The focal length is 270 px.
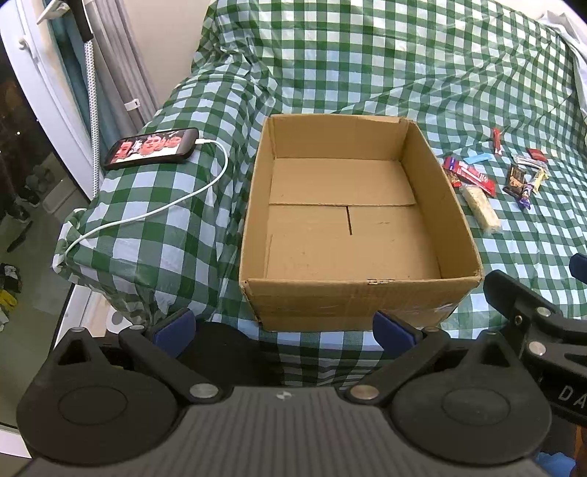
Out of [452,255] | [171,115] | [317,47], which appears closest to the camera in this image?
[452,255]

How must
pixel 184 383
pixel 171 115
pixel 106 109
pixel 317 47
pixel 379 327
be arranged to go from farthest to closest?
pixel 106 109
pixel 317 47
pixel 171 115
pixel 379 327
pixel 184 383

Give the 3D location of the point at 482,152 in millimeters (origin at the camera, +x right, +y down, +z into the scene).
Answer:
(507, -238, 540)

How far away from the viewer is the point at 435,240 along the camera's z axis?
1.214 feet

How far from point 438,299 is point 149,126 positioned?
0.53 meters

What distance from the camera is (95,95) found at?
509mm

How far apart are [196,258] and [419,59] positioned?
2.343 ft

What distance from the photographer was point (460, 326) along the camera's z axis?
33.1cm

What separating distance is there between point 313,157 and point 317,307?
328mm

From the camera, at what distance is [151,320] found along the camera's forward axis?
32.3 centimetres

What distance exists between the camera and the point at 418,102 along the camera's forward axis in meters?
0.56

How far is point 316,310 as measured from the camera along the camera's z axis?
304 millimetres

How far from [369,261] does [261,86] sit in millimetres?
512

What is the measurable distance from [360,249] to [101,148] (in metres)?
0.82

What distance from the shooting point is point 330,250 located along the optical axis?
0.40m

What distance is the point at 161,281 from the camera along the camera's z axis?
11.16 inches

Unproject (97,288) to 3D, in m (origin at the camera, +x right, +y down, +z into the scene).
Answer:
(-0.254, 0.059, 0.301)

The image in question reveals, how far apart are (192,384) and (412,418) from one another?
0.05m

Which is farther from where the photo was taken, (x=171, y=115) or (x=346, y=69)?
(x=346, y=69)

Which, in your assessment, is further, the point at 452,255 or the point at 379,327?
the point at 452,255

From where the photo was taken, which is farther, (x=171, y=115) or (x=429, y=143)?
(x=429, y=143)

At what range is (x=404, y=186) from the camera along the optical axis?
1.507 feet

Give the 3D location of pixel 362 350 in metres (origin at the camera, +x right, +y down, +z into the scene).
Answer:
(0.107, 0.147, 0.349)
